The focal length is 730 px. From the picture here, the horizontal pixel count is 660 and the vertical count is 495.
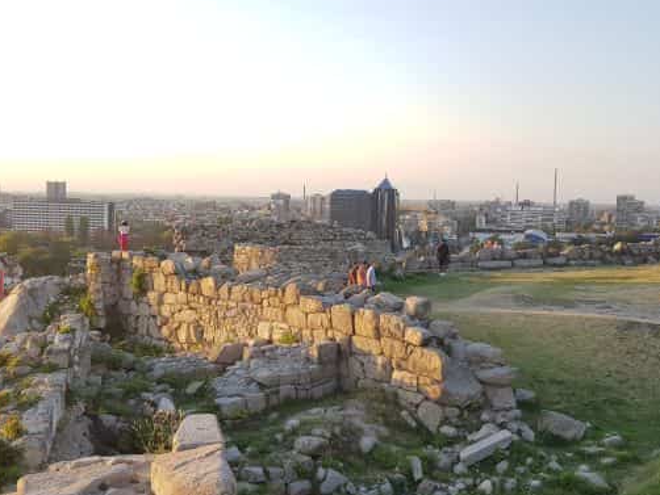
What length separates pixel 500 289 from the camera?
52.9 ft

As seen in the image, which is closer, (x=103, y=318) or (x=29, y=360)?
(x=29, y=360)

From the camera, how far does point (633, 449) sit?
794 cm

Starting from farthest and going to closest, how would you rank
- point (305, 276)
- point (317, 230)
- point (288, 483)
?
1. point (317, 230)
2. point (305, 276)
3. point (288, 483)

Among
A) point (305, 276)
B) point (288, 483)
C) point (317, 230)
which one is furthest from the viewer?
point (317, 230)

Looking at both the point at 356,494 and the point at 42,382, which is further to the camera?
the point at 42,382

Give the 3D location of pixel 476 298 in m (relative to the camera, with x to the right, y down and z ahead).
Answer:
(3.07, 1.08, 15.31)

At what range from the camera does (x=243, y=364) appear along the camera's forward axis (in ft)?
32.6

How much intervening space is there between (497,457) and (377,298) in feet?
10.6

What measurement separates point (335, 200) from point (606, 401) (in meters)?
26.0

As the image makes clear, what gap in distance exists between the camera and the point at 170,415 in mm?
8218

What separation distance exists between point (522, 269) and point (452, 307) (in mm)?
9372

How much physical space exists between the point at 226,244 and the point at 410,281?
5.42 metres

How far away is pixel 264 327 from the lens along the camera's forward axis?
38.1ft

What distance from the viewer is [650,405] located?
9.23m

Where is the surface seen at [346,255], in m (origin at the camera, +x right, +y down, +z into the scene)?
(0.44, 0.22, 19.75)

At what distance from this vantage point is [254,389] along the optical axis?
907 cm

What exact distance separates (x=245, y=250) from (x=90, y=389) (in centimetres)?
969

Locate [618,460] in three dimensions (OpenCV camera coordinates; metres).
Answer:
(3.02, 2.23, 7.57)

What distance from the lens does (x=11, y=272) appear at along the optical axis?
38.8m

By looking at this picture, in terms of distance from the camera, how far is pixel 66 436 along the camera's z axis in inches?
305

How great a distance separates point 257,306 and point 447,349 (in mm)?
3825

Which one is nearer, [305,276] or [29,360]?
[29,360]
